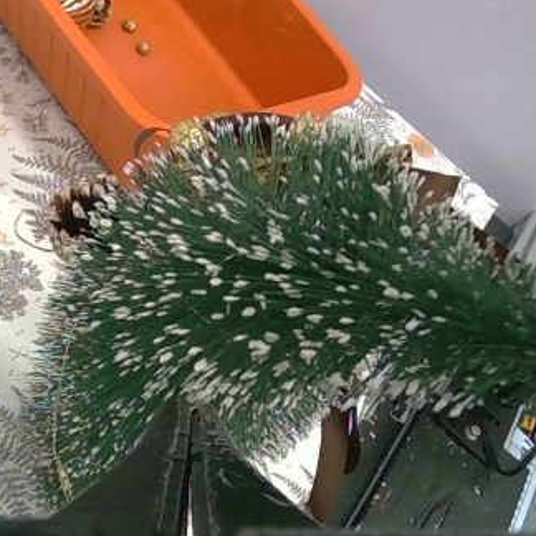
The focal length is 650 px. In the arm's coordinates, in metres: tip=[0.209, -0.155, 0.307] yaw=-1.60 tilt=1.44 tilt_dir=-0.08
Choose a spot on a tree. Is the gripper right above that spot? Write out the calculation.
Tree: at (235, 283)
Going straight down, the gripper lands at: (187, 418)
Error right in the image ≈ -0.007 m (measured parallel to the ground, though from here the point appears right of the landing spot)
Error up in the image ≈ 0.009 m
Image right, in the arm's axes = (cos(yaw), sin(yaw)) = (cos(-1.60), sin(-1.60)) = (-0.029, -1.000)
Image up, in the arm's axes = (-sin(yaw), cos(yaw)) = (1.000, -0.029)
Move = error right × image right + error up × image up = -0.007 × (-0.029, -1.000) + 0.009 × (1.000, -0.029) = (0.009, 0.007) m
New position = tip + move = (0.209, -0.155) + (0.009, 0.007) = (0.218, -0.148) m
Distance to move = √(0.009² + 0.007²) = 0.011 m
Lined up (within 0.02 m)? 0.011 < 0.02, so yes
